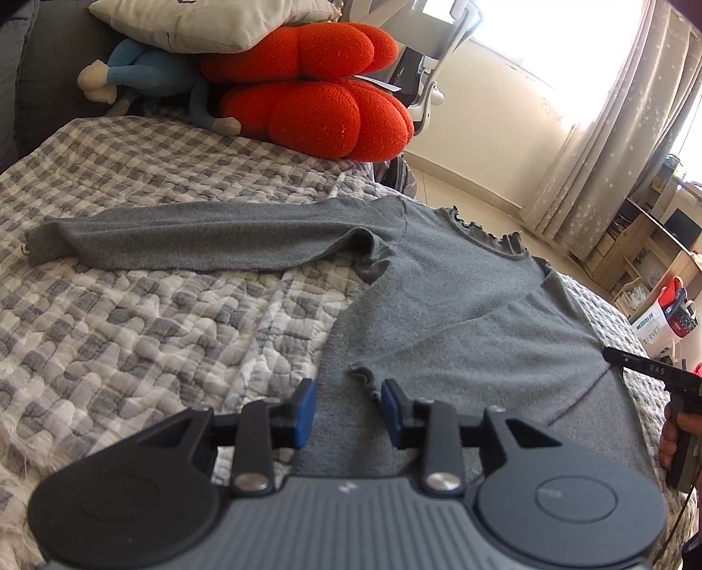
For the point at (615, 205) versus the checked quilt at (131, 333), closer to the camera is the checked quilt at (131, 333).
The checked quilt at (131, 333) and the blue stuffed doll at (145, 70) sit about 45.8 cm from each other.
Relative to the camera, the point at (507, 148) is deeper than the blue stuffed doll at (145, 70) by 156.6 cm.
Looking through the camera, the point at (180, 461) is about 6.2 cm away.
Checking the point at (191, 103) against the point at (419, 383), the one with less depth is the point at (419, 383).
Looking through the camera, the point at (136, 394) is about 14.6 cm away.
